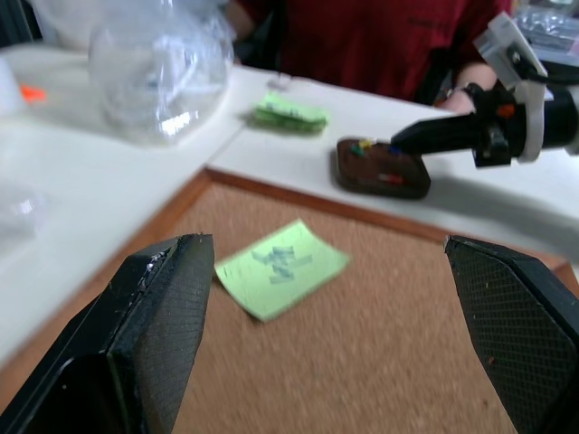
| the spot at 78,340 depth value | 6 cm |
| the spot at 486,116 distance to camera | 29 cm |
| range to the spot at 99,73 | 35 cm |
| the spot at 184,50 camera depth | 36 cm |
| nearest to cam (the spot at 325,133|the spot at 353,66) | the spot at 325,133 |
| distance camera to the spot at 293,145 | 39 cm |
